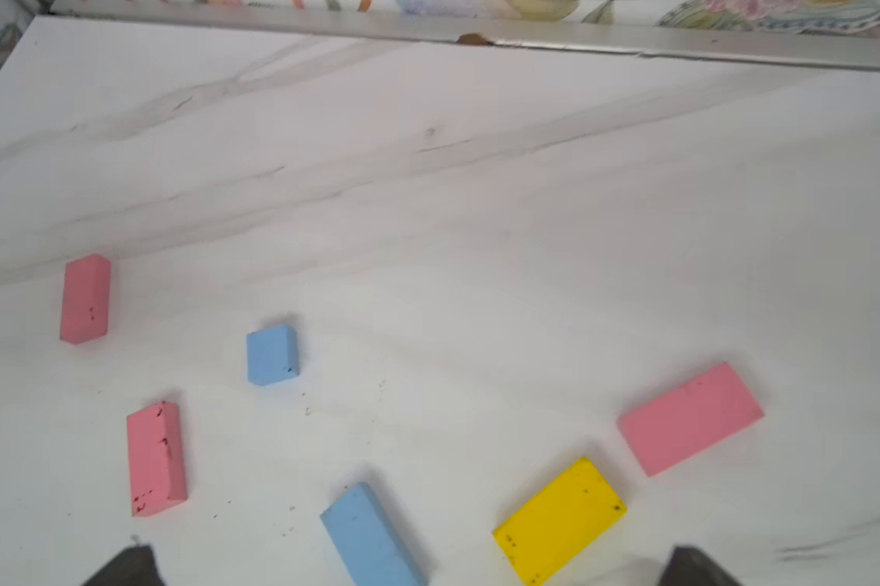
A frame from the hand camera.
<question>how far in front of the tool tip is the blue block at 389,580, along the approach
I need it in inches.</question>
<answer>Only counting the approach direction, the blue block at 389,580 is forward of the fingertip plane by 4.4 in.</answer>
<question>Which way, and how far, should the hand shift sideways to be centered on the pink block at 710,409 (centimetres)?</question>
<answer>The left/right gap between the gripper fingers and the pink block at 710,409 measures 14.9 cm right.</answer>
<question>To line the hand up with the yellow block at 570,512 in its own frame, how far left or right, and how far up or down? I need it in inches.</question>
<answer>The alignment correction needed for the yellow block at 570,512 in the gripper's frame is 3.1 in right and 4.7 in down.</answer>
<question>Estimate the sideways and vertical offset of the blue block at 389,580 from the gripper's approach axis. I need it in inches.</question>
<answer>The alignment correction needed for the blue block at 389,580 in the gripper frame is 0.4 in left and 6.2 in down.</answer>
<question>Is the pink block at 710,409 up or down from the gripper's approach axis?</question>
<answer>To aim directly at the pink block at 710,409, the end effector must shift, in its own frame, down.</answer>
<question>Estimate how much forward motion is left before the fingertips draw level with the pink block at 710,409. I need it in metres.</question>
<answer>For the fingertips to be even with the pink block at 710,409, the arm must advance 0.143 m.</answer>
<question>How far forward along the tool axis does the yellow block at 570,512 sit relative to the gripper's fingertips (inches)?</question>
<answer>Along the tool axis, the yellow block at 570,512 sits beyond the tool tip by 4.7 in.</answer>
